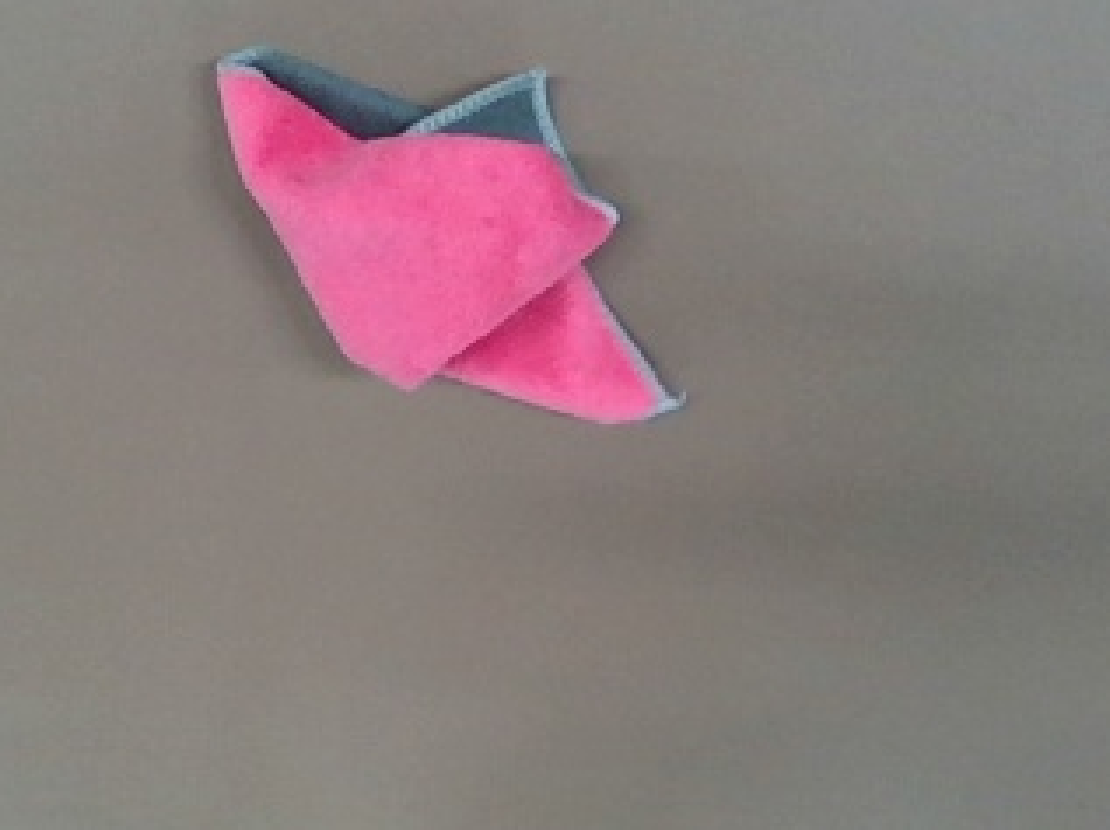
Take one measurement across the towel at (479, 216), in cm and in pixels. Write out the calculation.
Physical size: about 11.6 cm
Opposite edges: (314, 304), (571, 168)
Size in the image = sqrt((571 - 314)^2 + (304 - 168)^2) = 291 px
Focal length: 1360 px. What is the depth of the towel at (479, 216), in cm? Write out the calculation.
Distance = focal length * physical size / size in the image = 1360 * 11.6 / 291 = 54.2 cm
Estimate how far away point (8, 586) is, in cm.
62.2
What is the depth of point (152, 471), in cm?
60.3
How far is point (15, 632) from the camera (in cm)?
62.9
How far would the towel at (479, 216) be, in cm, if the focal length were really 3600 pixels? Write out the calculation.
Distance = focal length * physical size / size in the image = 3600 * 11.6 / 291 = 143.5 cm
